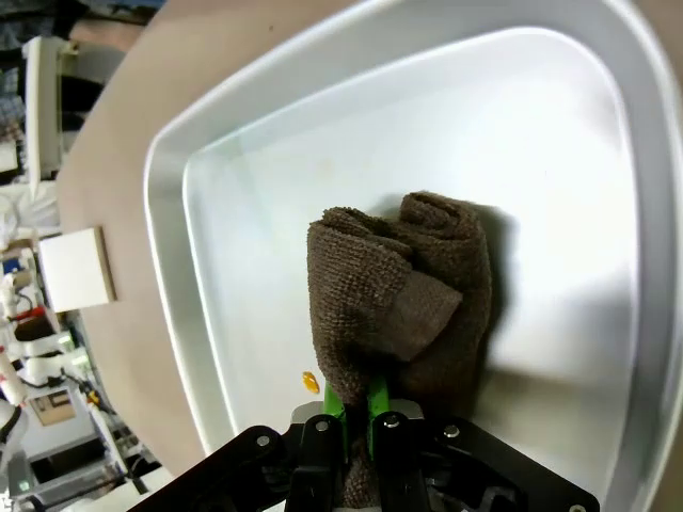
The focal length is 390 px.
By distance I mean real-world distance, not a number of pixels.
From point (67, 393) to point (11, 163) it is 268 centimetres.
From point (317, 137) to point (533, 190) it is 10 centimetres.
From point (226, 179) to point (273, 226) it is 5 centimetres.
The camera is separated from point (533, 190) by 11 centimetres.
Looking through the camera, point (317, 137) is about 17 centimetres away.
